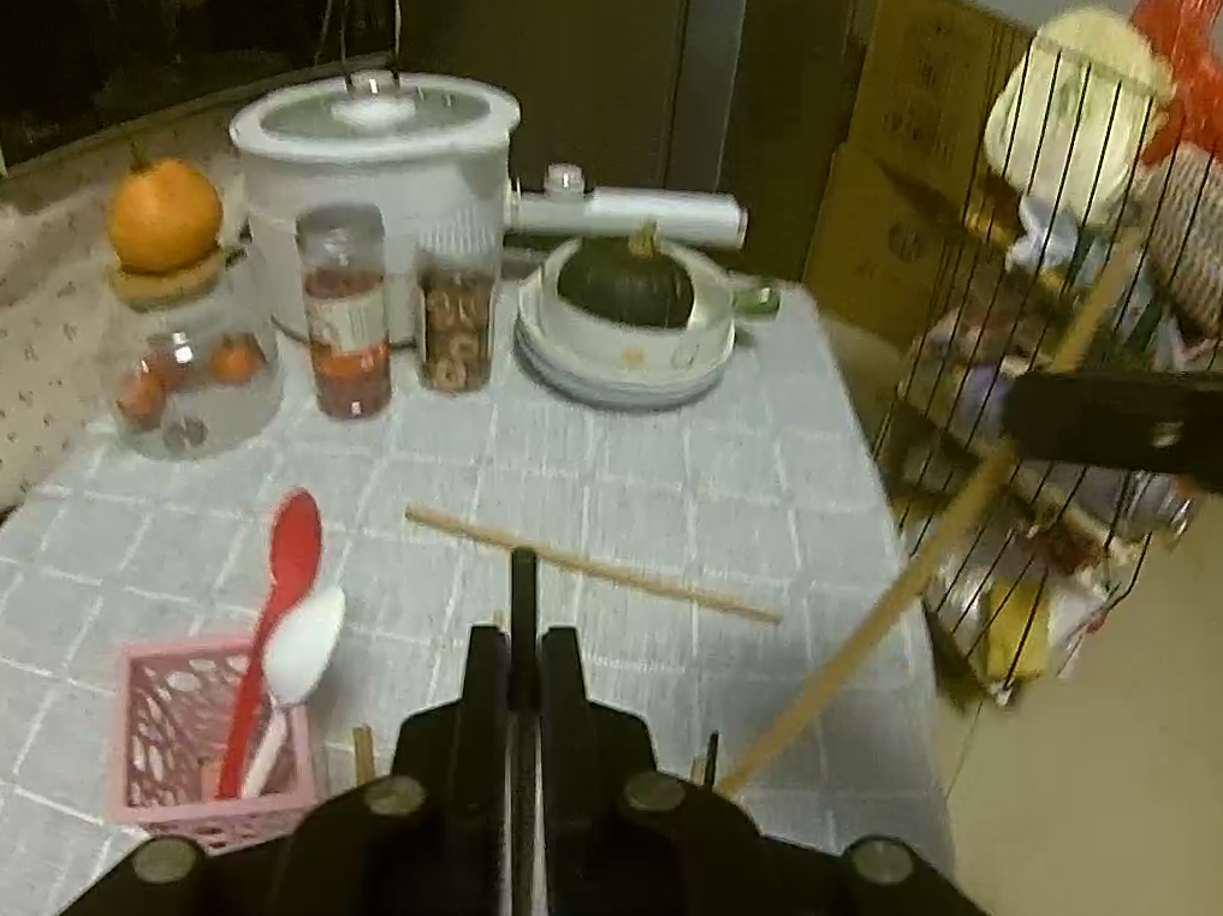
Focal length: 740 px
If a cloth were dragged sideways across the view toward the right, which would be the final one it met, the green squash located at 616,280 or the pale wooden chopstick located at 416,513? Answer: the green squash
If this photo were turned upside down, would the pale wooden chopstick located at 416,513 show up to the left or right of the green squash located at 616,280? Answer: right
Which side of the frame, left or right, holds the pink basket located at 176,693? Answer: left
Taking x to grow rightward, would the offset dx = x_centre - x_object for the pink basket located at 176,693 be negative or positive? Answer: positive
